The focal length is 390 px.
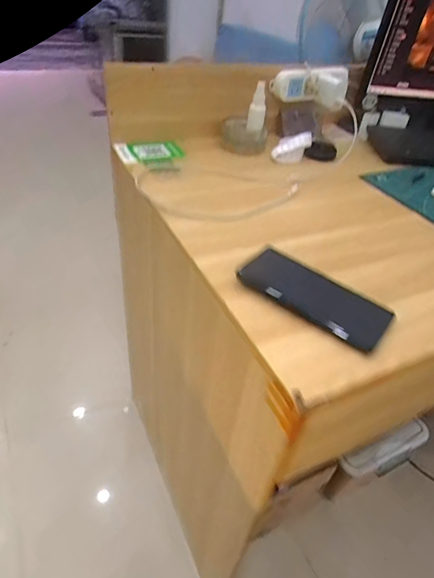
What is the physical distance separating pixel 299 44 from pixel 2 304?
4.255ft

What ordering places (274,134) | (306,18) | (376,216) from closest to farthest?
(376,216)
(274,134)
(306,18)

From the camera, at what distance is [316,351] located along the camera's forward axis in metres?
0.371

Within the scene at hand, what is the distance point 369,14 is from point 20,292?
57.73 inches

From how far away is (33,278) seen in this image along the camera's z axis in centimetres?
149.6

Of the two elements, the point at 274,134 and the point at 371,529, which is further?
the point at 371,529

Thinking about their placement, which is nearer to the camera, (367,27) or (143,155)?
(143,155)

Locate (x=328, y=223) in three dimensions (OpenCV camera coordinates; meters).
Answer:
(0.165, -0.097, 0.572)

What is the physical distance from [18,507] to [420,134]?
1313 mm

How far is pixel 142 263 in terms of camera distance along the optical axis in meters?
0.723

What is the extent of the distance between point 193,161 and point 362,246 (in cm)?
33.4

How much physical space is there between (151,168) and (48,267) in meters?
1.048

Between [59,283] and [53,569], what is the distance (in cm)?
91.0

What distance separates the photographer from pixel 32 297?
1430 mm

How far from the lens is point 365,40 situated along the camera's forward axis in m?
1.094

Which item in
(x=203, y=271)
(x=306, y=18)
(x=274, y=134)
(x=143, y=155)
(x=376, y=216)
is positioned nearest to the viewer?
(x=203, y=271)

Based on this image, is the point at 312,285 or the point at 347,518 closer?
the point at 312,285

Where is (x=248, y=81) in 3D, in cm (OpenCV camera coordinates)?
(5.8, -38.0, 70.7)

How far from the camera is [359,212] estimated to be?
1.984 feet

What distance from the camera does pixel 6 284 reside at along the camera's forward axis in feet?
4.833

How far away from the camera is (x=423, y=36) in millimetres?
810

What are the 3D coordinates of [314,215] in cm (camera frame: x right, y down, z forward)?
(14.6, -11.0, 58.0)

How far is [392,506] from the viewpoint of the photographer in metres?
1.085
